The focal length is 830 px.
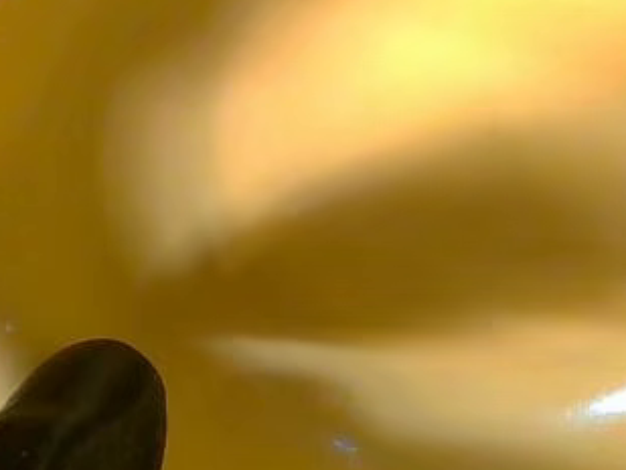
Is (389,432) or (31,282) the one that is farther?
(389,432)

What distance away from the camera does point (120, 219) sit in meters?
0.108

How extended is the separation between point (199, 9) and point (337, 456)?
7.2 cm

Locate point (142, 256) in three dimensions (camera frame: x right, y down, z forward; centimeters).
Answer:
(-2.3, 0.3, 11.2)

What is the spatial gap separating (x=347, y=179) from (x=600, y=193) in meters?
0.032

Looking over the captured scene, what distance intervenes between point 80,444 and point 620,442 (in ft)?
0.257

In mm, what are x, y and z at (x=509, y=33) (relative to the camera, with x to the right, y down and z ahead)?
(22, -22, 91)

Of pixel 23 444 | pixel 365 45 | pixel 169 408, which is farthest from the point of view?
pixel 169 408

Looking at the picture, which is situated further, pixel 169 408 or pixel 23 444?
pixel 169 408

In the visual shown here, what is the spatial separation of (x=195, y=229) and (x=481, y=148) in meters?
0.040

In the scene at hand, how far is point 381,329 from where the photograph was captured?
0.119m

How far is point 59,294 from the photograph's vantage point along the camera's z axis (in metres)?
0.107

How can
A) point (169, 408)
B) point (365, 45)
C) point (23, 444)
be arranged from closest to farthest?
1. point (23, 444)
2. point (365, 45)
3. point (169, 408)

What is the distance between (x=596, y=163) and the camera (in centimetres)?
9.8

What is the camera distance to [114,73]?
9.2cm

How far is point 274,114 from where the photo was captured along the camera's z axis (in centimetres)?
10.2

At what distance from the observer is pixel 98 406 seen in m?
0.081

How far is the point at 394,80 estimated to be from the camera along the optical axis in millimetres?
98

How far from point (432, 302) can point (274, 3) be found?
47 mm

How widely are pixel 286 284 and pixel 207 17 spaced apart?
0.134 feet

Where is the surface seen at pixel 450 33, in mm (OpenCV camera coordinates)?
(16, -22, 93)

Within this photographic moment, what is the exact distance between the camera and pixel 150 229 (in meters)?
0.110
